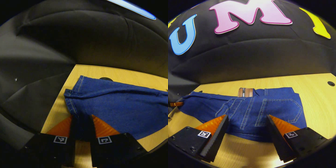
Depth estimate for the jeans at (262, 109), please. Roughly is fine.
About 21 centimeters
I want to know how far the spot at (188, 64) is from the camera. Roughly is fine.
About 36 centimeters
Is the spot at (256, 135) nearer the camera than the spot at (186, 101) is?
Yes
So how far away from us is the spot at (251, 57) in this picture? Roughly is fine.
About 35 centimeters
